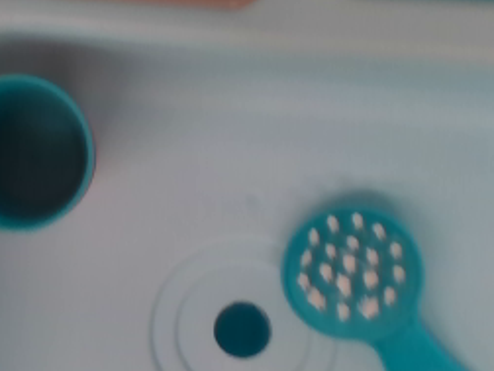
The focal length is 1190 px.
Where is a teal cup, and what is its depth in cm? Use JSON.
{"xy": [14, 152], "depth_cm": 36.6}
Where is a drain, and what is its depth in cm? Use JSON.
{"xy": [232, 348], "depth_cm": 38.0}
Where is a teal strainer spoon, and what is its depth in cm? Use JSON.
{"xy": [353, 262], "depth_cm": 35.1}
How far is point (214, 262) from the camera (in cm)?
37.9
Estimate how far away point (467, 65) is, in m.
0.314
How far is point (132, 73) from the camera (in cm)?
37.1
